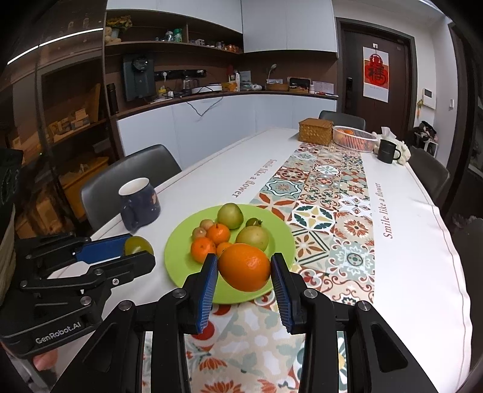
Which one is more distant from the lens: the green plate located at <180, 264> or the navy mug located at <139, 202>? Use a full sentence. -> In terms of distance to the camera, between the green plate located at <180, 264> and the navy mug located at <139, 202> the larger belongs to the navy mug.
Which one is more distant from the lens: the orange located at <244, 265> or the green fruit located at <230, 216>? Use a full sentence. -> In terms of distance to the camera, between the orange located at <244, 265> and the green fruit located at <230, 216> the larger belongs to the green fruit.
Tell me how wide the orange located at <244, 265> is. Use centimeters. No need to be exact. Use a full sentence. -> To grasp the orange located at <244, 265>, the gripper must open about 3 centimeters.
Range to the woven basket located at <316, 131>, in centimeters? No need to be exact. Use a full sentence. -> The range from the camera to the woven basket located at <316, 131> is 79 centimeters.
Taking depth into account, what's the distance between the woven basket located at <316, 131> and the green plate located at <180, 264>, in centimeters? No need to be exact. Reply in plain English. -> Straight-line distance, the woven basket located at <316, 131> to the green plate located at <180, 264>: 82 centimeters.
